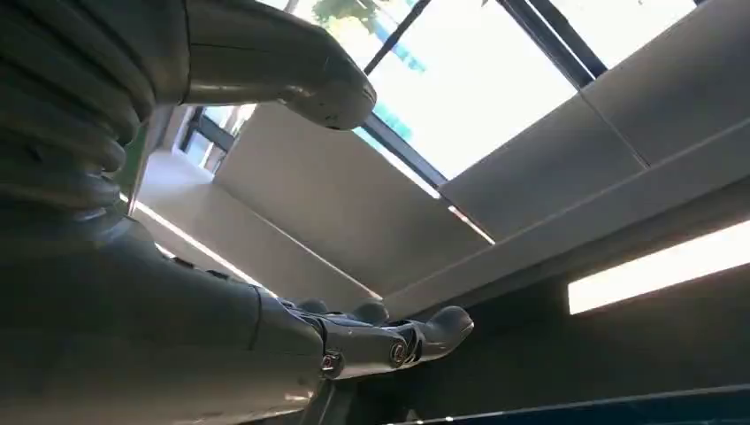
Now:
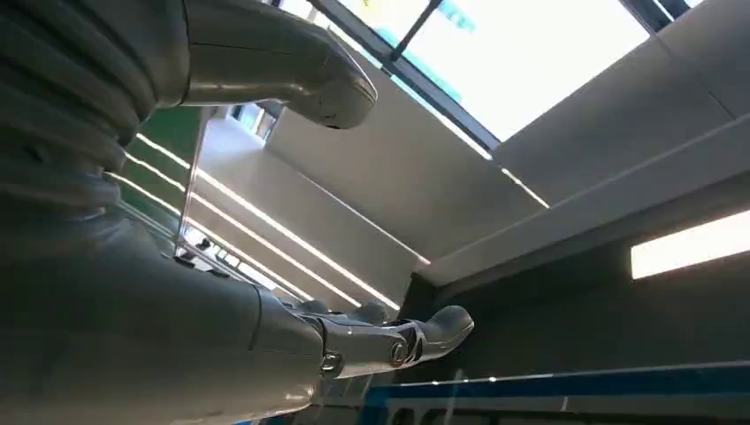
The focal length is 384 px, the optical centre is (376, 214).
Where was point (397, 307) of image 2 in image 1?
hidden
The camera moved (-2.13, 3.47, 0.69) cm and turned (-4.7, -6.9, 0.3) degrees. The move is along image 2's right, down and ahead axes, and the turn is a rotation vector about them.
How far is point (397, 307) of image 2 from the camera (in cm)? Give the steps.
In image 1: hidden, so can't triangulate
Depth ≈ 372.3 cm
